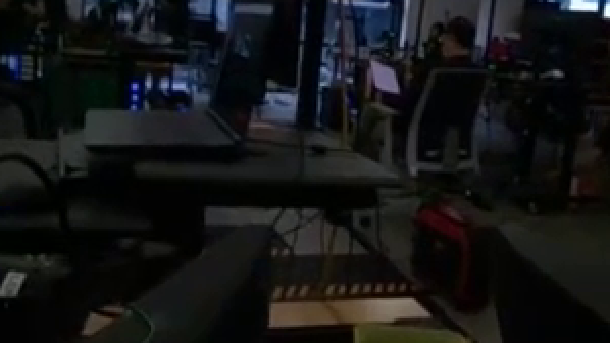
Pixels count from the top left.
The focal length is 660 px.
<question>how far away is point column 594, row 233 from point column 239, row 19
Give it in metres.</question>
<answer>about 3.422m</answer>
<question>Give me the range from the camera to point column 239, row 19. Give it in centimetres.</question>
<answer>about 129.3cm</answer>
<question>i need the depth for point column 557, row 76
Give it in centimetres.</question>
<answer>about 449.4cm</answer>
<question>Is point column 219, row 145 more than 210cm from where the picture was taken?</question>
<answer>no</answer>
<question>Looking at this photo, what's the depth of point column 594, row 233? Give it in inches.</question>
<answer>about 159.3in</answer>
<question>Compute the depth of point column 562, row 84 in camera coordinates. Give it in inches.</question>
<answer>about 174.7in</answer>
